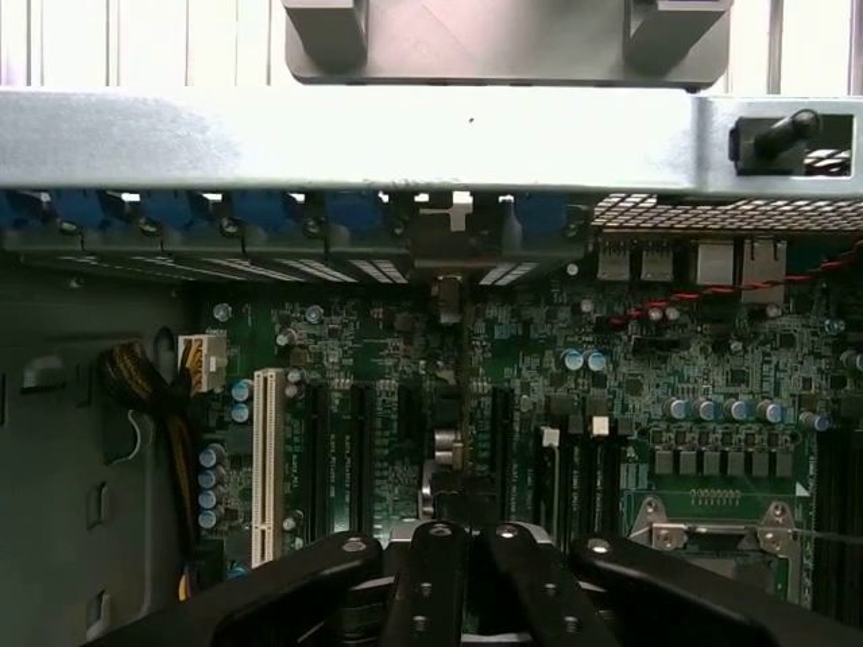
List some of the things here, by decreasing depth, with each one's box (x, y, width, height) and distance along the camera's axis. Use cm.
green computer motherboard: [202, 268, 654, 337]; 23.1 cm
white pci slot: [251, 368, 35, 199]; 22.5 cm
white power connector: [178, 334, 50, 58]; 21.9 cm
black cable bundle: [96, 341, 102, 217]; 17.2 cm

